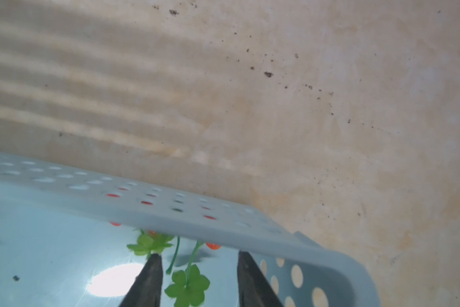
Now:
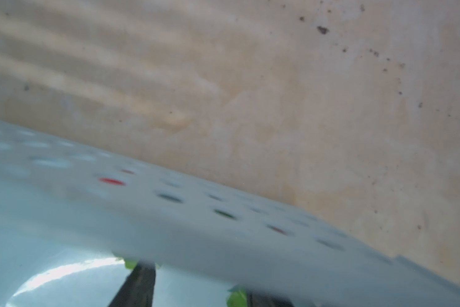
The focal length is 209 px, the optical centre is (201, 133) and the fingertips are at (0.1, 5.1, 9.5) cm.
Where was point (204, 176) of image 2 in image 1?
[188, 187]
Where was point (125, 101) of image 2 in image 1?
[129, 138]
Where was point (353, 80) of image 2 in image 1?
[295, 108]
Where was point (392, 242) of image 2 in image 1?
[338, 227]
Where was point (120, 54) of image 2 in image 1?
[124, 106]
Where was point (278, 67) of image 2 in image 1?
[238, 103]
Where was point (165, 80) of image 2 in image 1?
[157, 120]
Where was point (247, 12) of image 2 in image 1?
[212, 68]
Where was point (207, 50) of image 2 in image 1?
[185, 97]
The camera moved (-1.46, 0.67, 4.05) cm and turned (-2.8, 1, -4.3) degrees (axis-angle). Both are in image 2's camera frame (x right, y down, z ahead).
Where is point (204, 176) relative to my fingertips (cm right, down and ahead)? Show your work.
Same point in image 1: (188, 187)
Lens distortion: small
With the camera's turn undone = (188, 187) rotated by (2.8, -1, 4.3) degrees = (181, 175)
Disparity in x = 181 − 204 = -23 px
Pixels from centre = 181 − 201 = -20 px
Depth = (focal length × move right − pixels from centre × move ahead) / disparity = (209 × (-1.46) − (-20) × 4.05) / (-23) = (-305.14 − (-81)) / (-23) = -224.14 / (-23) = 9.7 cm
Right of the camera ≈ 0.1 cm
Down from the camera ≈ 1.8 cm
From the fingertips = (right, down, depth) − fingertips = (0.1, 1.8, 9.7) − (0.1, 5.1, 9.5) = (0.0, -3.3, 0.2) cm
Would the fingertips close on that exact spot? no
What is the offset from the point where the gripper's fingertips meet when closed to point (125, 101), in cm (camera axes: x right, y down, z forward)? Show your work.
Same point in image 1: (129, 138)
Lens distortion: small, but non-square pixels can throw off triangulation
Depth by eye ≈ 10.2 cm
Right of the camera = (x − centre x) × depth / focal length = (125 − 201) × 10.2 / 209 = -3.7 cm
Down from the camera = (y − centre y) × depth / focal length = (101 − 133) × 10.2 / 209 = -1.6 cm
From the fingertips = (right, down, depth) − fingertips = (-3.7, -1.6, 10.2) − (0.1, 5.1, 9.5) = (-3.8, -6.7, 0.7) cm
Would the fingertips close on that exact spot? no
